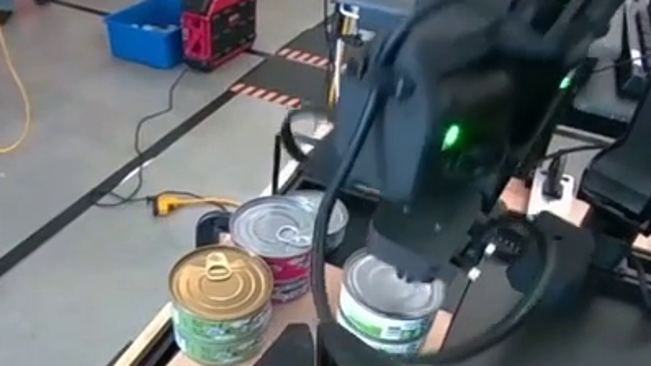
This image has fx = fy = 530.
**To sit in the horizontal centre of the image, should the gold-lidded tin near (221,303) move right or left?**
right

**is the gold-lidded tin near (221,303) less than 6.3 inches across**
Yes

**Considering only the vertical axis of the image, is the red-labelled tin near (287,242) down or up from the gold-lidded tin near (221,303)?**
up

